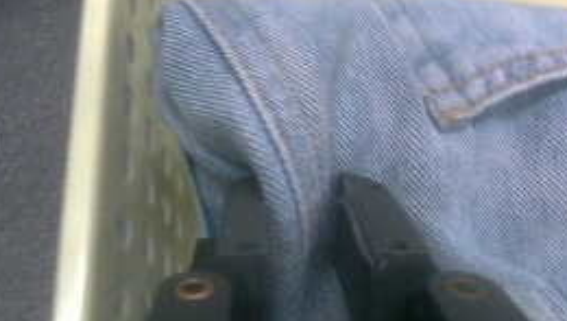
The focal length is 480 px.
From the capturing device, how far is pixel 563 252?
0.390ft

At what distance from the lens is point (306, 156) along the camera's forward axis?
0.097m

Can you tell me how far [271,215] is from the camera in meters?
0.092

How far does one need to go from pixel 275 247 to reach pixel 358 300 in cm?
1.8

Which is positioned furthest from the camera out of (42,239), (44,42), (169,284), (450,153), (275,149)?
(44,42)

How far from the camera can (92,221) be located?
0.275 feet

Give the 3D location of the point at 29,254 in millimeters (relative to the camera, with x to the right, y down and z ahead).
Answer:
(-477, 176, 852)

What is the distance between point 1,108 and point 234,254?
42.44 inches

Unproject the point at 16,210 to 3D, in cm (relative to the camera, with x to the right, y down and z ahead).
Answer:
(-51.8, 9.7, 88.3)

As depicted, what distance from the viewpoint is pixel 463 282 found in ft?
0.237

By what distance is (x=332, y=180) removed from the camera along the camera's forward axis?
0.335 ft

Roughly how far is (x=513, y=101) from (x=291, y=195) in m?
0.069

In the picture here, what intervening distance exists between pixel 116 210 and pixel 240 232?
0.031 m

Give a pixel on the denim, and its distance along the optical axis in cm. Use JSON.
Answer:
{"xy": [297, 210], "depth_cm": 9.3}

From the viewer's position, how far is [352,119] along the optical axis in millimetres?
109

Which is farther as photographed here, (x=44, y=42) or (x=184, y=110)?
(x=44, y=42)

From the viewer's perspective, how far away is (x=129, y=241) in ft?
0.329

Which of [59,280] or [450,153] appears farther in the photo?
[450,153]
